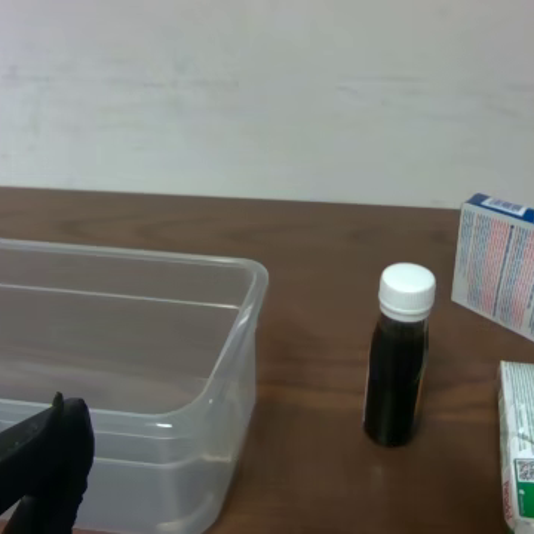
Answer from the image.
is the white cap thinner than 58 mm across
Yes or no?
yes
Depth reading at the white cap? Tell me briefly.
251 mm or so.
